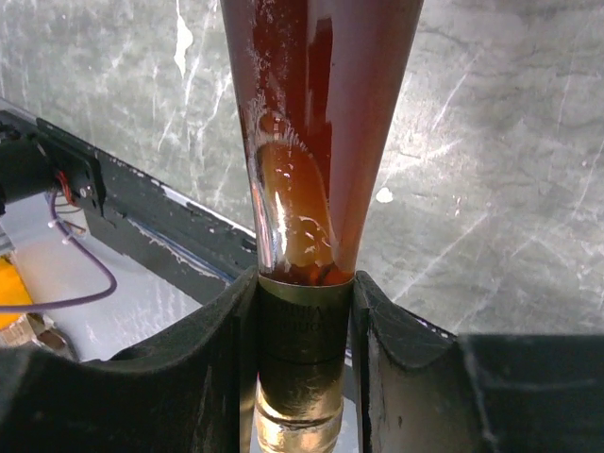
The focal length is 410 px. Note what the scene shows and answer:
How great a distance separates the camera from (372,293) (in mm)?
110

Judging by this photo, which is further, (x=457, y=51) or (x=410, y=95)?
(x=410, y=95)

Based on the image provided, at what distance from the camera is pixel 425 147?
0.688 ft

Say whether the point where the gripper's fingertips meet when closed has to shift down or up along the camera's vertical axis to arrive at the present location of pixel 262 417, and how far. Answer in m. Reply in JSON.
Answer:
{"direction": "down", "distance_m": 0.045}

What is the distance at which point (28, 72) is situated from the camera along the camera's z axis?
44.1cm

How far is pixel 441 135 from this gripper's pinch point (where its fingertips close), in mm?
106

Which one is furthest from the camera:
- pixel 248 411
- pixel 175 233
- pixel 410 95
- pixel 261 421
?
pixel 175 233

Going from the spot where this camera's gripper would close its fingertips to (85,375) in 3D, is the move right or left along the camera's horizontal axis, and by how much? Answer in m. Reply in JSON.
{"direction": "left", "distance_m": 0.026}

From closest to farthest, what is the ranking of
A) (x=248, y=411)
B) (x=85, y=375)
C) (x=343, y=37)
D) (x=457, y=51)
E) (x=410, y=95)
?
(x=85, y=375) → (x=343, y=37) → (x=248, y=411) → (x=457, y=51) → (x=410, y=95)

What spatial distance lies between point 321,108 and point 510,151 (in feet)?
0.412

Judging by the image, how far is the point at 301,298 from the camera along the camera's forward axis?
0.399 ft

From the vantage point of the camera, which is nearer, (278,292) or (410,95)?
(278,292)

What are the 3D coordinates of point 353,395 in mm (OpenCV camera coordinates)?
(42, 137, 329)

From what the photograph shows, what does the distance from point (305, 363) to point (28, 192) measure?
1.461ft

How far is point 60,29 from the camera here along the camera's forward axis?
369 mm

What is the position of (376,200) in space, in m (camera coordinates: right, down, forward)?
(0.044, -0.015, 0.242)

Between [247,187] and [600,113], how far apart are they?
0.220 metres

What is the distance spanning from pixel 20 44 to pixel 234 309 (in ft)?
1.537

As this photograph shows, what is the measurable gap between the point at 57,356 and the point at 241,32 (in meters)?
0.081

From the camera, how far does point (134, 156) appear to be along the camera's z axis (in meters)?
0.384

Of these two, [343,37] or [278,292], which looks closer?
[343,37]

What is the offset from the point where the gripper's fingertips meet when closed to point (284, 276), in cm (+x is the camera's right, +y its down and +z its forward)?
(-0.8, -0.3, -2.8)

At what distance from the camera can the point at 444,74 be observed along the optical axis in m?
0.189

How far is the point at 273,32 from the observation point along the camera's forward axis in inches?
3.67

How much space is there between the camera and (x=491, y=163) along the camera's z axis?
192 millimetres

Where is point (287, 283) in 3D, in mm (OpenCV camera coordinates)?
(-4, 17, 122)

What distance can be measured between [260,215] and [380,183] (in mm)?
131
